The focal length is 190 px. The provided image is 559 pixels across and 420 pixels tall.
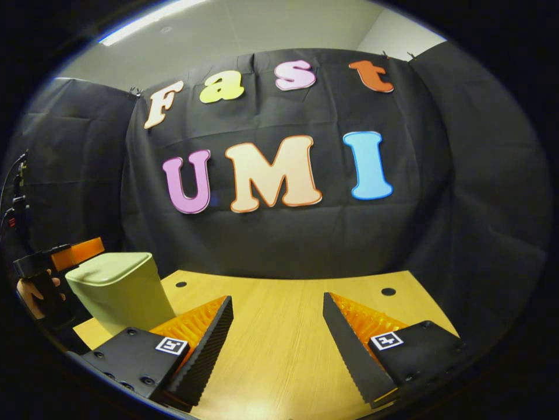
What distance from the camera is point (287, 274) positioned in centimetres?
72.9

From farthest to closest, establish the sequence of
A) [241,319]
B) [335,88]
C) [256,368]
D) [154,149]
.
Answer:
[154,149] > [335,88] > [241,319] > [256,368]

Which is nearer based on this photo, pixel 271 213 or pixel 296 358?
pixel 296 358

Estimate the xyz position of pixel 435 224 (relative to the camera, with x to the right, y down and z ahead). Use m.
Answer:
(0.679, 0.046, 0.628)

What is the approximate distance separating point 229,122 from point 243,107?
9.7cm

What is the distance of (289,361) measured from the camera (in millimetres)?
285

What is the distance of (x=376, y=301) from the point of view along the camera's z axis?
1.545 feet

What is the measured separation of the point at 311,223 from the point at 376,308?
0.40 meters

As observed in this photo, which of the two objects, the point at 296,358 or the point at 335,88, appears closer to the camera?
the point at 296,358

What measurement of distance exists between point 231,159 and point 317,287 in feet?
2.07

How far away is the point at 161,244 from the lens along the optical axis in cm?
80.1

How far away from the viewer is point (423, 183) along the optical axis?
0.61 m

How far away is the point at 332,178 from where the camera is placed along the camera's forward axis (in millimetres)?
659

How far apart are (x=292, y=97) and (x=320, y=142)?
10.58 inches

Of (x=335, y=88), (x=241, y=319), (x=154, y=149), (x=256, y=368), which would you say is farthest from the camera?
(x=154, y=149)

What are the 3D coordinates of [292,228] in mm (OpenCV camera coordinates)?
(49, 77, 696)

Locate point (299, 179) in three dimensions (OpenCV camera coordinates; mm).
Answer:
(72, -125, 675)

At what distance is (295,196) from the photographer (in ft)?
2.24

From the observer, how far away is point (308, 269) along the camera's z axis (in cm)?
71.0

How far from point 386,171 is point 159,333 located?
2.519ft

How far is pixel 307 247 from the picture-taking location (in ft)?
2.29

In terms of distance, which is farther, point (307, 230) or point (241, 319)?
point (307, 230)

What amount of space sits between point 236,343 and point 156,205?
0.75m
